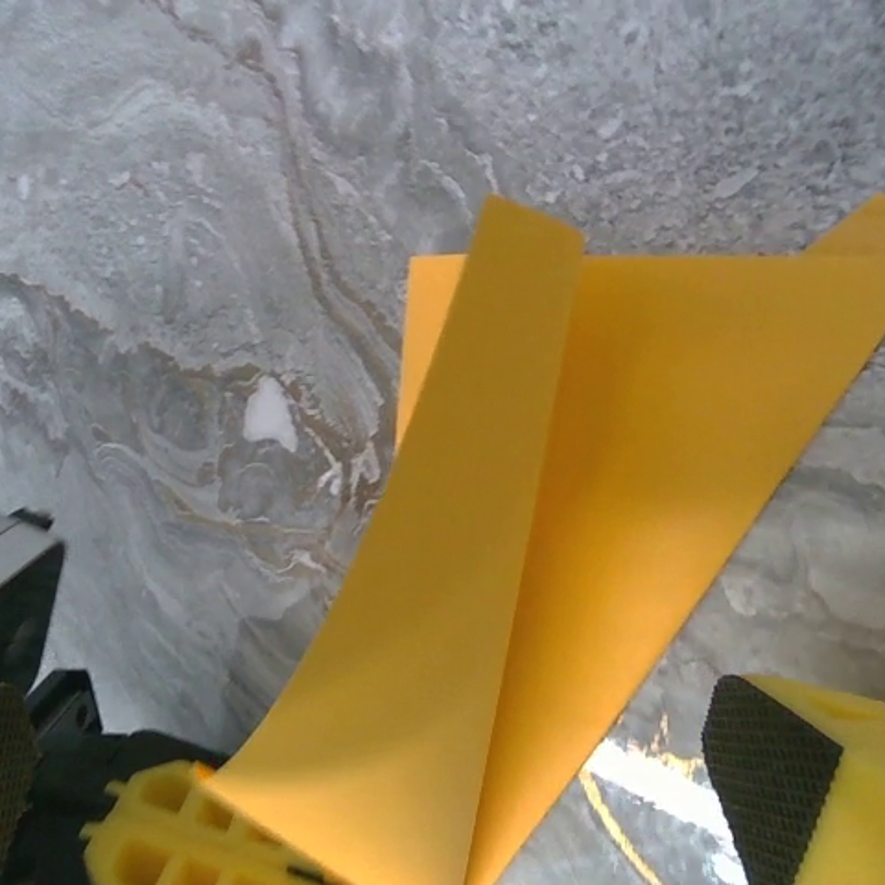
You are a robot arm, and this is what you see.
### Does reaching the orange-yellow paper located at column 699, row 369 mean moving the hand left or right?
right

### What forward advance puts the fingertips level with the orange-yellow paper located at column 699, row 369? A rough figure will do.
3 cm

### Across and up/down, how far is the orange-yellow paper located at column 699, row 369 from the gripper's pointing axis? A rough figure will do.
right: 5 cm / up: 4 cm

